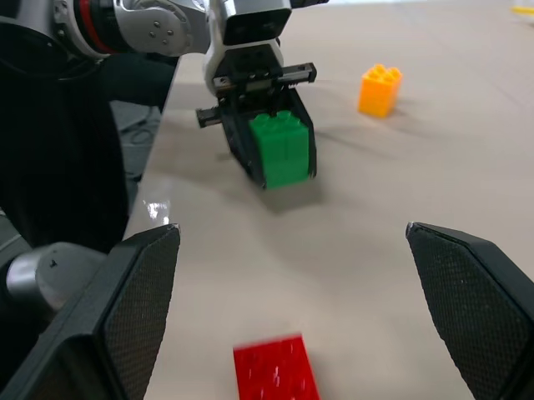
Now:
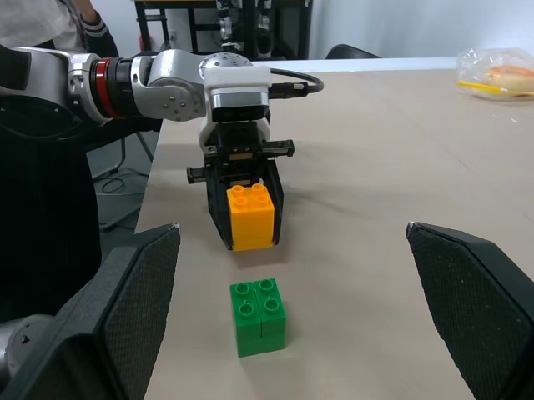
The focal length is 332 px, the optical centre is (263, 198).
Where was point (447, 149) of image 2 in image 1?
[490, 83]
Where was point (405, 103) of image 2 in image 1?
[445, 35]
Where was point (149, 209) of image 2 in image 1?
[157, 142]
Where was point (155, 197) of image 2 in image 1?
[164, 131]
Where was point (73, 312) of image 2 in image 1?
on the gripper
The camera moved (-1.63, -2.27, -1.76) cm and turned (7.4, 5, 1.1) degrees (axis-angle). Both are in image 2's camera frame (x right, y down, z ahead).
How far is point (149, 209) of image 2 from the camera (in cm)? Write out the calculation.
Same point in image 1: (157, 142)
Lens distortion: small
Corrected for the turn = (157, 142) rotated by (-7.4, -5, -1.1) degrees = (125, 187)
Parallax in x = 125 - 149 = -24 px
Pixels from centre = 125 - 263 = -138 px
Depth = (focal length × move right - pixels from centre × move ahead) / parallax = (332 × (-1.63) - (-138) × (-1.76)) / (-24) = (-541.16 - 242.88) / (-24) = -784.04 / (-24) = 32.7 cm
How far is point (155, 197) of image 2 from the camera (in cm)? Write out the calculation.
Same point in image 1: (164, 131)
Lens distortion: small
Corrected for the turn = (164, 131) rotated by (-7.4, -5, -1.1) degrees = (133, 176)
Parallax in x = 133 - 155 = -22 px
Pixels from centre = 133 - 263 = -130 px
Depth = (focal length × move right - pixels from centre × move ahead) / parallax = (332 × (-1.63) - (-130) × (-1.76)) / (-22) = (-541.16 - 228.8) / (-22) = -769.96 / (-22) = 35.0 cm
